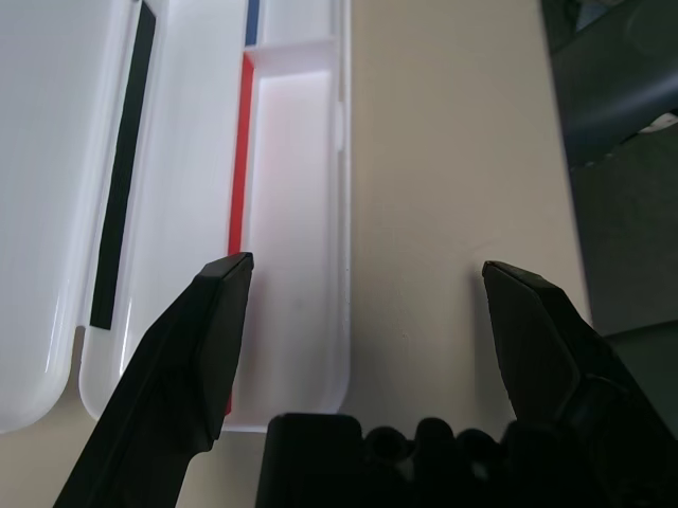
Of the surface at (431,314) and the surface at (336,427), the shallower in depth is the surface at (336,427).
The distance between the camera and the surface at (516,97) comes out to 147 mm.
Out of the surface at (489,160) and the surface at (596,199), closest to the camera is the surface at (489,160).
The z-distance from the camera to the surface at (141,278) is 148 mm.
